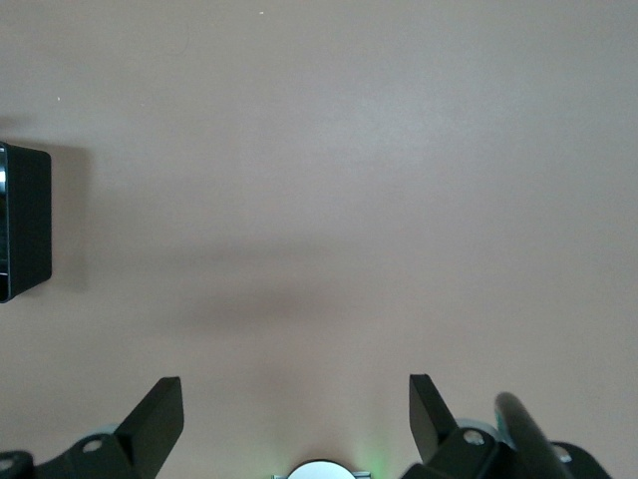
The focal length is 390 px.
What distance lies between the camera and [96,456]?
0.324ft

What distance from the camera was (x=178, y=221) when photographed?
2.164ft

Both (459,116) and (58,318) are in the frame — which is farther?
(58,318)

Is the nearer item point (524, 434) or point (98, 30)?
point (524, 434)

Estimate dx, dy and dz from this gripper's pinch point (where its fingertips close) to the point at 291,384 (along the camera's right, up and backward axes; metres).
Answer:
(-0.044, -0.203, -0.540)

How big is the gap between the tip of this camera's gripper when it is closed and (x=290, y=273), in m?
0.507

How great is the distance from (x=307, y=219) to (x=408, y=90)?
0.862 feet

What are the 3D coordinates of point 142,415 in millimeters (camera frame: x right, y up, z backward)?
(-56, -55, -120)

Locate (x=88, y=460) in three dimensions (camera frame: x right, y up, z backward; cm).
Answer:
(-5.9, -5.6, -9.7)

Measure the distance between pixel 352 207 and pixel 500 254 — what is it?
0.871 feet

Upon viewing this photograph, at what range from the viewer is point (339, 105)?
0.620 meters

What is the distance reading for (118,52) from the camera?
61.7 centimetres

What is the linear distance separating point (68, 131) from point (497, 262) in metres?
0.758

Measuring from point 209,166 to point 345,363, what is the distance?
0.418 m

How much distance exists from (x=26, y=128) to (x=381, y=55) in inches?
23.60

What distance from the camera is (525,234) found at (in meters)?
0.645

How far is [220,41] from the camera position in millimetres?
609

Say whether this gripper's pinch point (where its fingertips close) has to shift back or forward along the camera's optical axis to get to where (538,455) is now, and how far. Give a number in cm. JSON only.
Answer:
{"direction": "back", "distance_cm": 6.7}

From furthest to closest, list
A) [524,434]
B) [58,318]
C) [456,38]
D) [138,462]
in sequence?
[58,318] > [456,38] > [524,434] > [138,462]

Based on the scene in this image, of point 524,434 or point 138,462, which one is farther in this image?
point 524,434

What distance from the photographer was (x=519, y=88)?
60.7 cm

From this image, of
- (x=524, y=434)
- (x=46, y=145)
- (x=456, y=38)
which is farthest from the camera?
(x=46, y=145)

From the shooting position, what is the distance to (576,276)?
0.654 metres

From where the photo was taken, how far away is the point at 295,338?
0.689 meters

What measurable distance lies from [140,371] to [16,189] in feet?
1.209

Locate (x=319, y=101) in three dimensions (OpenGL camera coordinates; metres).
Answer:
(-0.003, 0.225, -0.620)

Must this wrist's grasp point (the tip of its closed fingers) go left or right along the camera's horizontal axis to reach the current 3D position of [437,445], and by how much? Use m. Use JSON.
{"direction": "right", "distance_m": 0.047}
